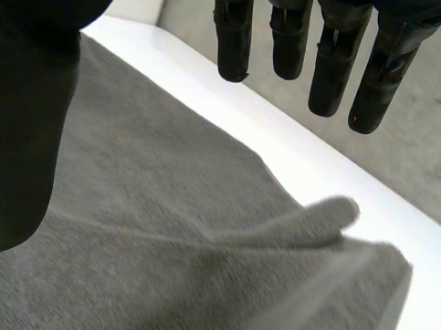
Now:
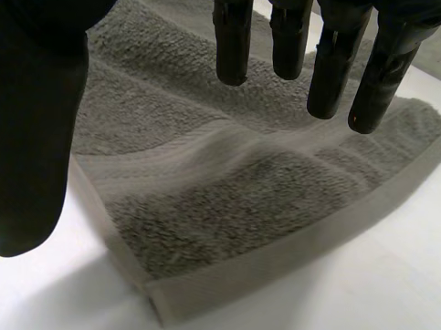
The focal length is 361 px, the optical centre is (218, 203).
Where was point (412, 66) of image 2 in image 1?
[395, 193]
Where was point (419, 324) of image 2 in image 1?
out of view
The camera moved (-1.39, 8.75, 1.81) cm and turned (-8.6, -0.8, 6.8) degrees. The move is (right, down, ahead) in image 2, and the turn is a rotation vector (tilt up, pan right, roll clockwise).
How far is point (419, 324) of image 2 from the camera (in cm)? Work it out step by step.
In image 1: out of view, so can't triangulate
Depth by eye ≈ 18.3 cm
